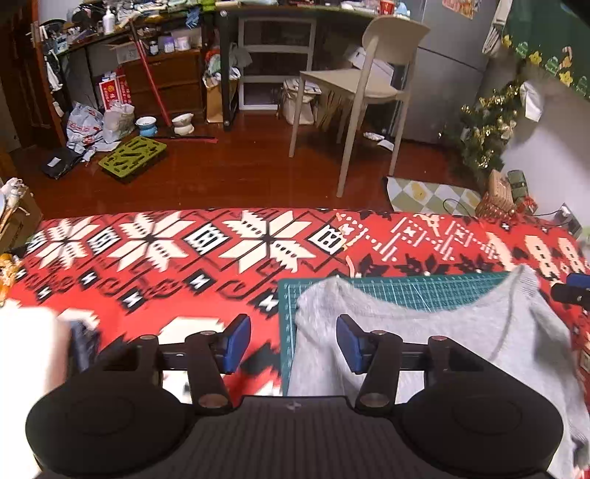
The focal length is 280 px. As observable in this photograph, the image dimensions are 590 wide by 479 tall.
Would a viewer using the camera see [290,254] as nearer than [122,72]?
Yes

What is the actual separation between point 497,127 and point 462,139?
0.228 m

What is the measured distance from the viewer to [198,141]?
132.4 cm

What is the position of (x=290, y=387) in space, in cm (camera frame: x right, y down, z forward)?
(-0.3, 9.5, 18.5)

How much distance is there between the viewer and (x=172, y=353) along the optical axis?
8.5 cm

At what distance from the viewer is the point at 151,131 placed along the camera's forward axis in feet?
4.368

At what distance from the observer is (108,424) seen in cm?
4.2

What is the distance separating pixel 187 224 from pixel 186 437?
0.264m

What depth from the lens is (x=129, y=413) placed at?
0.047 metres

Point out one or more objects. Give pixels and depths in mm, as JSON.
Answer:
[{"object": "grey knitted sweater", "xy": [431, 325], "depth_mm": 219}, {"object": "green cutting mat", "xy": [405, 291], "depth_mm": 252}]

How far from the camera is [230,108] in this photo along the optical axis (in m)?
1.345

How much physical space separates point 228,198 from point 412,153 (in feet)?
3.525

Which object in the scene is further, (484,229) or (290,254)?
(484,229)

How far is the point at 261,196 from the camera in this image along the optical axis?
1.087 m

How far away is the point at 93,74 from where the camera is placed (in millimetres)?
1274

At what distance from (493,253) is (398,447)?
0.354m

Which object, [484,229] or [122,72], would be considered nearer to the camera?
[484,229]

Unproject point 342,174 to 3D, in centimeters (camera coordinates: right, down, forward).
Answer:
(18.7, -32.2, 102.4)
